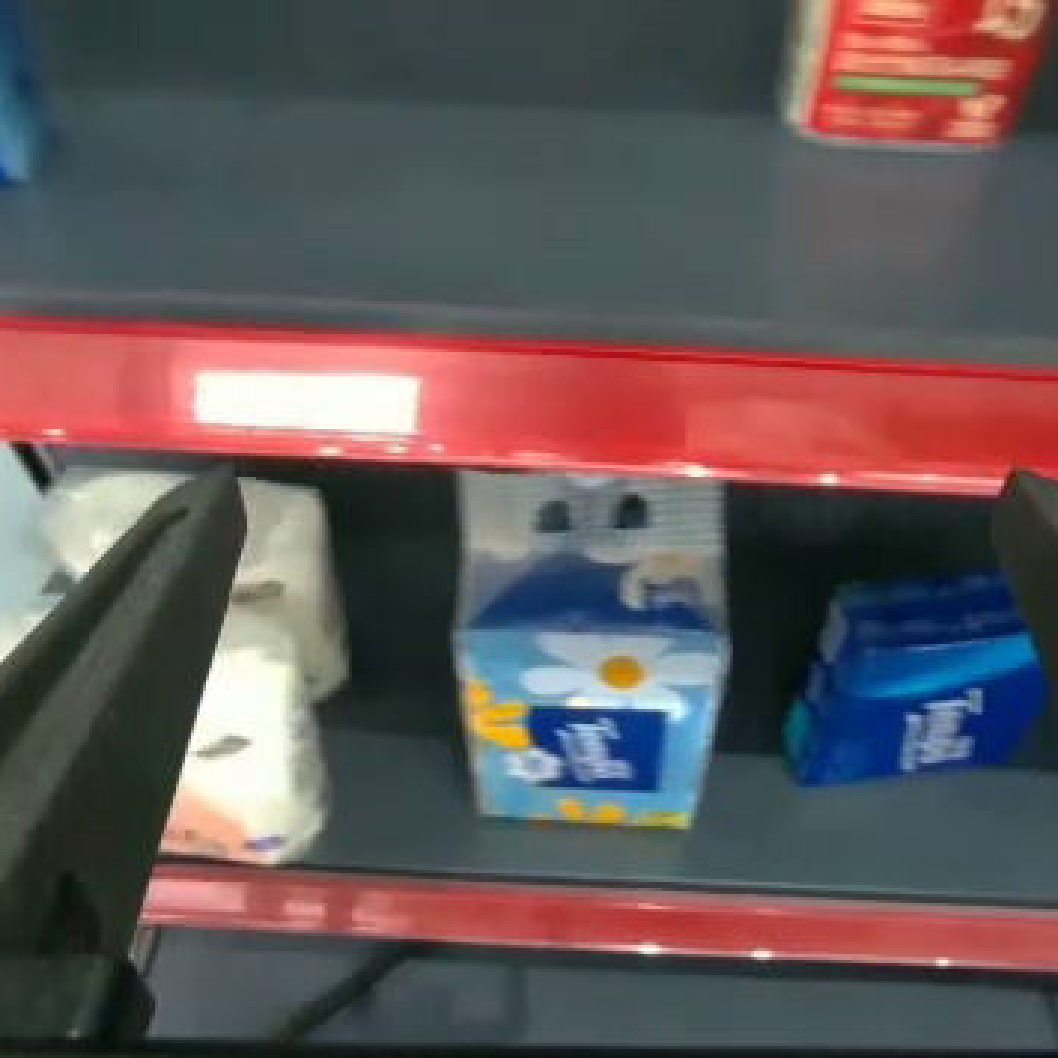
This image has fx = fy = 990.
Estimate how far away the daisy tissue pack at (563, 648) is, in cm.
49.5
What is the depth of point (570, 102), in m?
0.398
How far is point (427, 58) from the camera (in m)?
0.428
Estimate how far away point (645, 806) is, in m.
0.604
